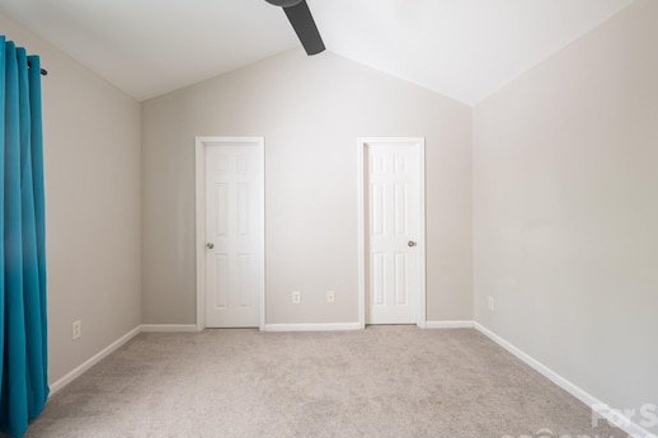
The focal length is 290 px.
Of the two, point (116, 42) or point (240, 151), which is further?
point (240, 151)

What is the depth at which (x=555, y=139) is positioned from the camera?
83.7 inches

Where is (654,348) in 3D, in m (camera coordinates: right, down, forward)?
(1.62, 0.64, 1.58)

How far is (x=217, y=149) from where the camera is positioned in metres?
3.01

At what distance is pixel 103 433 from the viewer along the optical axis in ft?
5.24

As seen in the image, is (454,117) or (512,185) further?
(454,117)

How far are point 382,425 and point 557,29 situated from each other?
2.64 m

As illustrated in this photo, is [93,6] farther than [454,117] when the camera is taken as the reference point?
No

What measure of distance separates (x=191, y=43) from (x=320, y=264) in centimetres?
230

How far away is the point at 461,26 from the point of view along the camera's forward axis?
2.09 m

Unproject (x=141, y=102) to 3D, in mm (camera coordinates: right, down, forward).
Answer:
(-1926, -1200, 2876)

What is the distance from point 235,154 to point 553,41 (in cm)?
273

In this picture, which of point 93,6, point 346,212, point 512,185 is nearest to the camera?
point 93,6

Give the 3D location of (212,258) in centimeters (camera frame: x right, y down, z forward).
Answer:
(-123, 40, 305)

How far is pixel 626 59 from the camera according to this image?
5.39 ft

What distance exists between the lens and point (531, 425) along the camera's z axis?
1744mm

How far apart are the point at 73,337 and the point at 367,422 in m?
2.14

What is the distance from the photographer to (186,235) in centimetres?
295

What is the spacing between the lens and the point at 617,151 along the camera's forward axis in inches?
67.7

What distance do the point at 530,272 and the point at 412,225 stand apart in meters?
1.10

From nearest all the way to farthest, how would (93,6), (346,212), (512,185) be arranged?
(93,6)
(512,185)
(346,212)

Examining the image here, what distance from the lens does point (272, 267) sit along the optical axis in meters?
3.01

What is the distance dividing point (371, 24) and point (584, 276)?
2.35 meters
